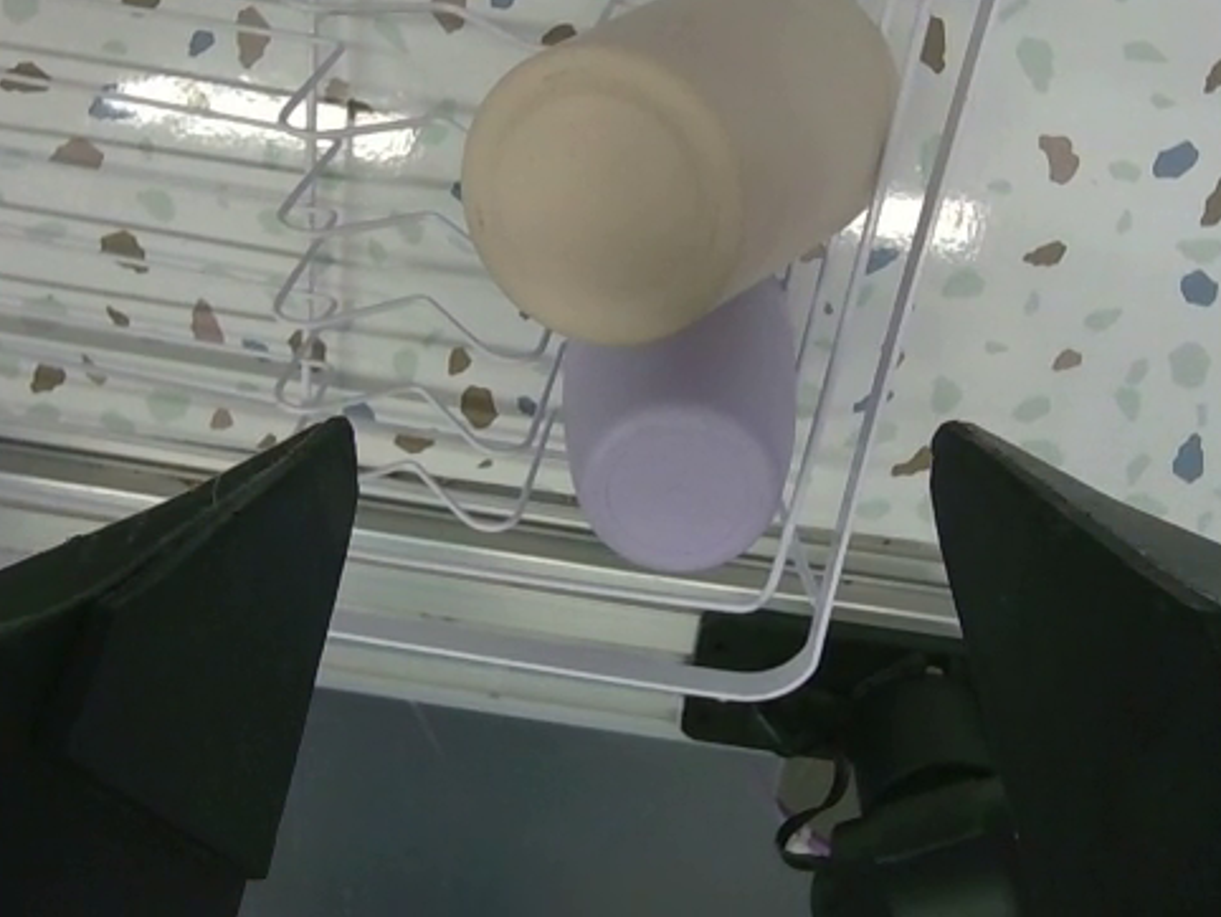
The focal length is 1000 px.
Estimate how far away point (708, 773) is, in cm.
46.4
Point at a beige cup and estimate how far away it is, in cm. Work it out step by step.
Location: (649, 165)
Edges: (622, 18), (746, 287)
Size in pixels = sqrt((746 - 622)**2 + (287 - 18)**2) = 296 px
Physical size ~ 5.9 cm
Distance = focal length * physical size / size in pixels = 1000 * 5.9 / 296 = 19.9 cm
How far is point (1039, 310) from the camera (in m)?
0.375
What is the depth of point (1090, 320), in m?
0.375
